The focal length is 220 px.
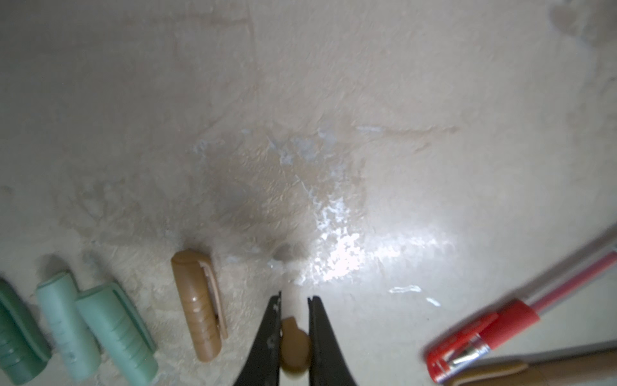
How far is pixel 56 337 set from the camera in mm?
108

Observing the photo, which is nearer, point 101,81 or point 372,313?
point 101,81

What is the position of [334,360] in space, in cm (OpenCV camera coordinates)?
(1.1, 4.6, 6.2)

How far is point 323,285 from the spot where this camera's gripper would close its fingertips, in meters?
0.028

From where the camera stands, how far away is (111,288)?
10.7cm

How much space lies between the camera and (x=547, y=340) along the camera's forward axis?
13.3 cm

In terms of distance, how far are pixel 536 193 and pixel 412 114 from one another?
76mm

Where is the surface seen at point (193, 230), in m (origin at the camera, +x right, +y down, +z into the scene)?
(-0.050, 0.020, 0.106)

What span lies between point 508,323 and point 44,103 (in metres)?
0.244

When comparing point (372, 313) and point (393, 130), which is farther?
point (372, 313)

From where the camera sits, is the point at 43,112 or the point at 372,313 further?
the point at 372,313

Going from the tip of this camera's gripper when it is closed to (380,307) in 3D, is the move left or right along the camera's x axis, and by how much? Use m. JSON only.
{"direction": "right", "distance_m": 0.049}

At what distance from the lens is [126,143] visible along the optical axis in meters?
0.093

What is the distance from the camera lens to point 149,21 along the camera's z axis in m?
0.081

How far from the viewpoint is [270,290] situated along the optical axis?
0.117 m

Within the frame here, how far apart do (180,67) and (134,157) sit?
0.042 meters

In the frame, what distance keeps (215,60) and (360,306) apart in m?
0.134

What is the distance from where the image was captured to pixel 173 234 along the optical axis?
0.348 feet

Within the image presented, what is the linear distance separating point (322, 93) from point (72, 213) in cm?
12.7

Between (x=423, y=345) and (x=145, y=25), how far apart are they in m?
0.205

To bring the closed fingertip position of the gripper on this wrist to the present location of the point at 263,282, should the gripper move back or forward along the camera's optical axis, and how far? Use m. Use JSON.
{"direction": "forward", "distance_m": 0.021}

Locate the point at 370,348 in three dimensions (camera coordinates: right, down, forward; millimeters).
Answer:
(45, 92, 131)

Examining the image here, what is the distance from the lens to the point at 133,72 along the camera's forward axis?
86mm

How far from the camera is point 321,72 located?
8.7 centimetres

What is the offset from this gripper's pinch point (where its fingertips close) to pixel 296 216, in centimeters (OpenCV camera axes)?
(0.1, -3.7, 1.1)
